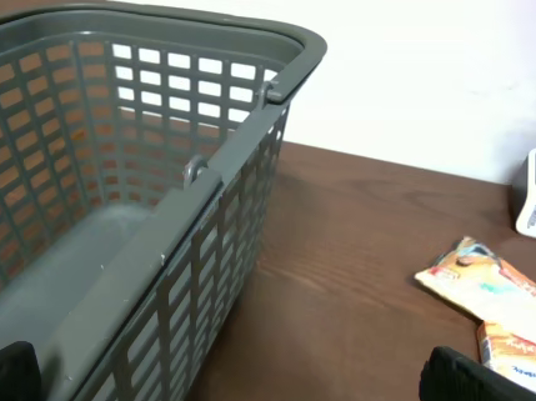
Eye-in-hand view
Lining my fingers up with the packet @ 514,356 takes a sideways move of 28 cm to the right.
The approach-axis offset between the TCP and the packet @ 514,356 is 22 cm.
